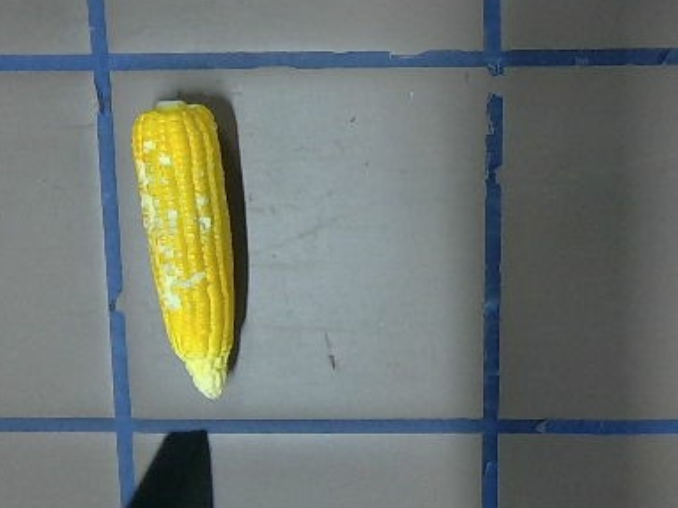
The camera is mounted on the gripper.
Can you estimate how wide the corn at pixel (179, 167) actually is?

Approx. 4.6 cm.

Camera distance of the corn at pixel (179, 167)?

Approx. 46.3 cm.

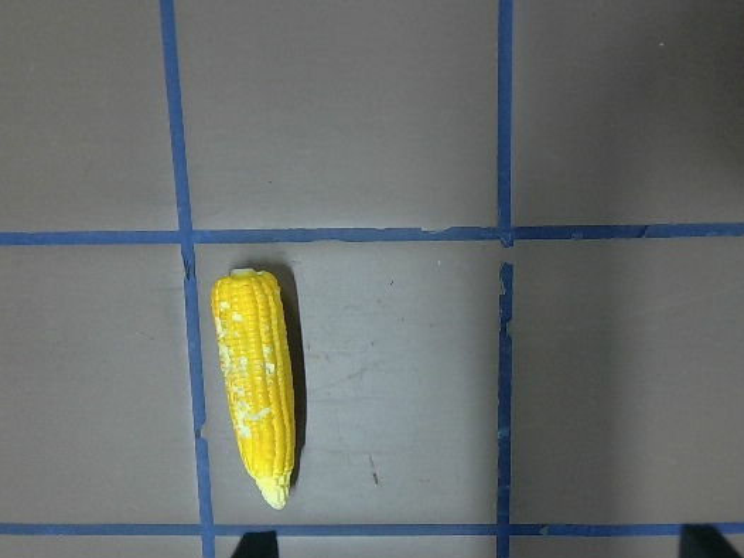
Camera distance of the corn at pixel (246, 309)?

Approx. 45.4 cm.

